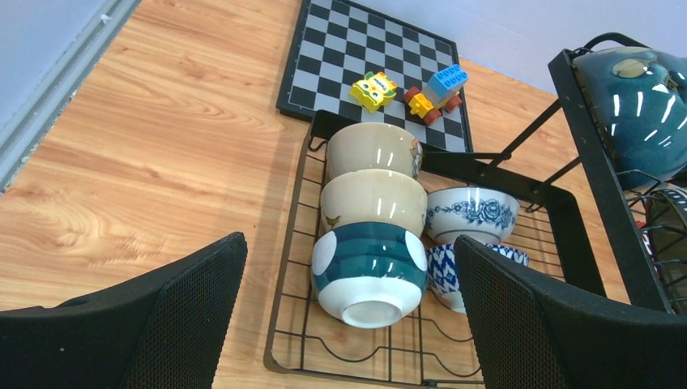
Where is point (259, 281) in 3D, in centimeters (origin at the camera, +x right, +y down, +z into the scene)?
(-9.6, 8.9, 37.1)

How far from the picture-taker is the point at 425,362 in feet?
1.25

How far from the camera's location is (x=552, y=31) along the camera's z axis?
2.225 ft

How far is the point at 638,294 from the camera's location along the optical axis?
0.21 m

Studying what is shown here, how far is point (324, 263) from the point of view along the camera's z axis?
31.1 cm

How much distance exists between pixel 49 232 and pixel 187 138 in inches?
6.63

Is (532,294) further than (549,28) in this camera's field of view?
No

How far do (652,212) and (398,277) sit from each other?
0.19 m

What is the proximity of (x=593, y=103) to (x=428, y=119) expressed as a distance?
0.30 metres

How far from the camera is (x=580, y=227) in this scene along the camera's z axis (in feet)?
1.62

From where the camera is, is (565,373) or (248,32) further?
(248,32)

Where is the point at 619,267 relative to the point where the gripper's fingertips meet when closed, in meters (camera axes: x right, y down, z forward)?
(0.172, 0.026, 0.070)

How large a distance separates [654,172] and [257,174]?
1.252 ft

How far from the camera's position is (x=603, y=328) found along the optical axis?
6.2 centimetres

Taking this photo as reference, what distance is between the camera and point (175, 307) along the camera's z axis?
0.300 feet

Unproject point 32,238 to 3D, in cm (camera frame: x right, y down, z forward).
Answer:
(-29.4, 3.7, 31.9)

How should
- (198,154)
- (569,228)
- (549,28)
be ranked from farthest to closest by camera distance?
(549,28), (569,228), (198,154)

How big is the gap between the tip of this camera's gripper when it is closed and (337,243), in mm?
162

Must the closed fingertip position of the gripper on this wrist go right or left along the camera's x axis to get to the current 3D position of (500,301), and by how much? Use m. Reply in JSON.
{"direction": "right", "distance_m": 0.046}

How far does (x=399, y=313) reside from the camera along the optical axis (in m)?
0.31

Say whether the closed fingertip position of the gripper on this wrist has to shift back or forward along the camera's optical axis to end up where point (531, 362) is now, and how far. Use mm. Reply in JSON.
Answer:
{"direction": "back", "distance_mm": 63}

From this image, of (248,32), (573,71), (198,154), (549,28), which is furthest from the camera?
(549,28)

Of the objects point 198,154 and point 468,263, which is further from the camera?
point 198,154

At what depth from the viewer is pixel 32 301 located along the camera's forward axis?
0.30 metres

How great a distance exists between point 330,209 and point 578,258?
371 mm

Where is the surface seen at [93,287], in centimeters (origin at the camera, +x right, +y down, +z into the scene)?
(-23.5, 8.2, 31.7)

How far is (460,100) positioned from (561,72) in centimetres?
28.5
